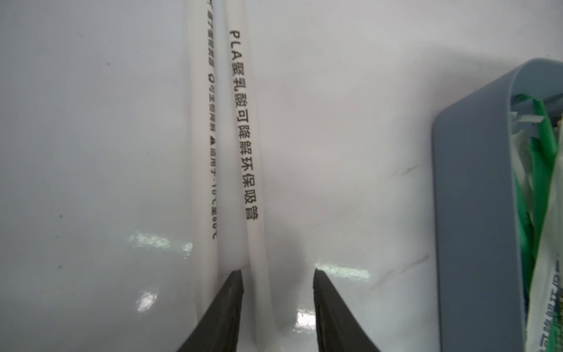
Up or down from the gripper's aim in the wrist cam: how far to the white straw near (204, 93)?
Options: up: 7.7 centimeters | down: 7.7 centimeters

up: 7.7 centimeters

How far left/right must the TCP travel to sit in line with the white straw near (204, 93)?
Options: right: 3.7 centimeters | left: 3.7 centimeters

left: 3.7 centimeters

